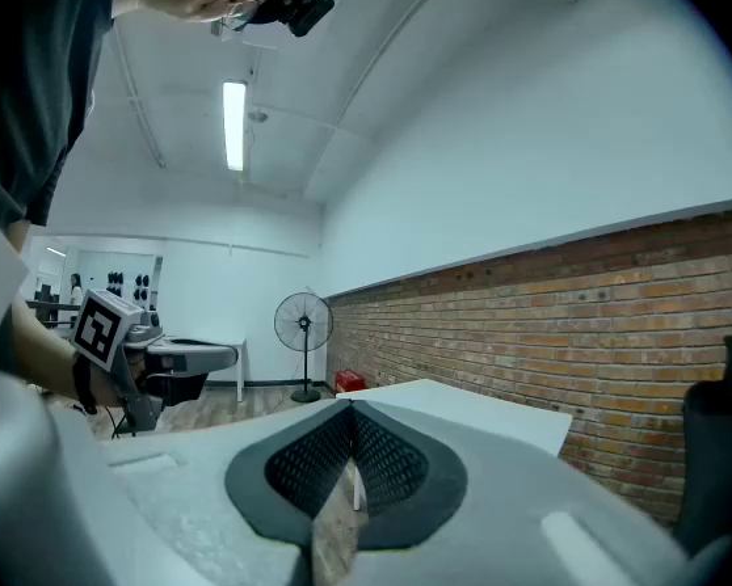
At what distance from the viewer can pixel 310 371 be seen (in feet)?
9.768

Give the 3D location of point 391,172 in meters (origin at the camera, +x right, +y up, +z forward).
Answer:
(0.233, 1.079, 1.639)

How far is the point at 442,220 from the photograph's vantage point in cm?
113.4

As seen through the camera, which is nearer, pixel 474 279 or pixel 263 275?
pixel 474 279

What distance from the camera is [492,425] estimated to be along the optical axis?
552 millimetres

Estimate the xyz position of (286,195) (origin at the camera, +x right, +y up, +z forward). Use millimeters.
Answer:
(-1328, 1664, 3075)

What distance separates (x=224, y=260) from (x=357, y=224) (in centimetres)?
204.5

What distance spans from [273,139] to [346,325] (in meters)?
2.514

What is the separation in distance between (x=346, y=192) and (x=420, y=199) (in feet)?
5.011

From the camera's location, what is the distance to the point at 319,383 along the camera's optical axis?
2984mm

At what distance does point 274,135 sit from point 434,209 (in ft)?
7.018

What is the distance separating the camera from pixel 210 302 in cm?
240.2

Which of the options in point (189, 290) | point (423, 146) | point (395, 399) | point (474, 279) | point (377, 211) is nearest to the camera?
point (395, 399)

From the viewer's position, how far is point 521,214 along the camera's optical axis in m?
0.732

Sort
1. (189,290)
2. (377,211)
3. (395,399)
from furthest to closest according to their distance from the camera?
(189,290), (377,211), (395,399)

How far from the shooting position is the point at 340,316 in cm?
269.7

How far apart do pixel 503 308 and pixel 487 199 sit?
21.89 inches

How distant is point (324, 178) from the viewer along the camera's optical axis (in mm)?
2676

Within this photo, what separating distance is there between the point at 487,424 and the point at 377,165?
2.219 m

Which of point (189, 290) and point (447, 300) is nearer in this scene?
point (447, 300)

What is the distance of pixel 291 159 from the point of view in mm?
2345

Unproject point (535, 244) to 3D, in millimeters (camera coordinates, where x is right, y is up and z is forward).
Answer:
(727, 217, 703)

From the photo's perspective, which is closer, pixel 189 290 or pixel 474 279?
pixel 474 279
